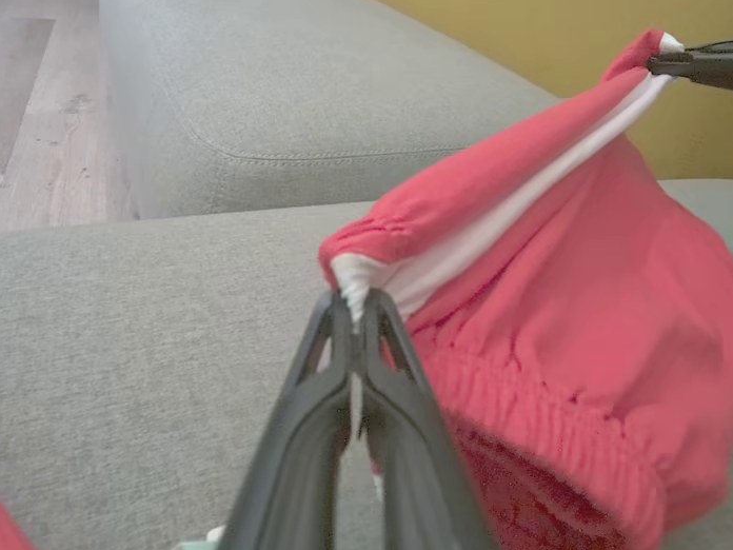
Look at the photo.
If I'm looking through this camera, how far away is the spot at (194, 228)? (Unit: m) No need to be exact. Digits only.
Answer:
0.29
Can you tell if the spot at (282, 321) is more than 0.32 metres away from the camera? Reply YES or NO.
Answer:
NO
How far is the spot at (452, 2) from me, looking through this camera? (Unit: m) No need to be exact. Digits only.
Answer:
1.03
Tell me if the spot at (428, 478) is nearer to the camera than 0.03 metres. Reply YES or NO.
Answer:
NO
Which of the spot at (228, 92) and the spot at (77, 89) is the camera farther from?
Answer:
spot at (77, 89)
